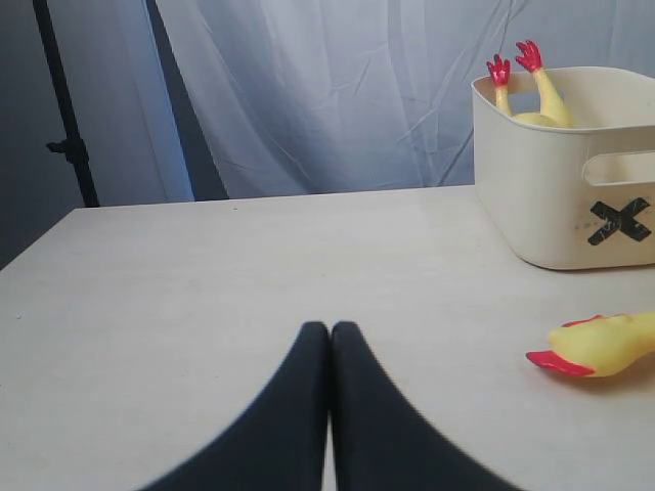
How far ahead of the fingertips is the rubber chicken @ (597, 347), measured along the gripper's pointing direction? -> 20.5 cm
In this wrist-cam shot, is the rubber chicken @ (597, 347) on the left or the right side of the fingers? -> Right
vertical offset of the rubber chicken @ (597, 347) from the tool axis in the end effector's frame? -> Down 13.7 cm
